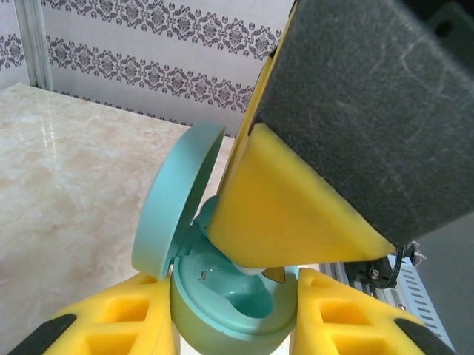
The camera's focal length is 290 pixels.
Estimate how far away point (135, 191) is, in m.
0.464
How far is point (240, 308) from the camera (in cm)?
7.9
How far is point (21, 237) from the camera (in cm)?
35.1
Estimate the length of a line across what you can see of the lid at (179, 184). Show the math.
Physical size ≈ 4.5 cm
Edges: (144, 272), (204, 122)
Apparent size = sqrt((204 - 144)^2 + (272 - 122)^2) = 162 px
